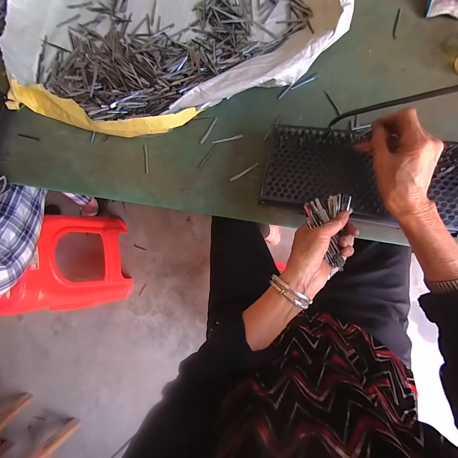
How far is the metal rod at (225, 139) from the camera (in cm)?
50.0
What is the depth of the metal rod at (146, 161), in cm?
52.1
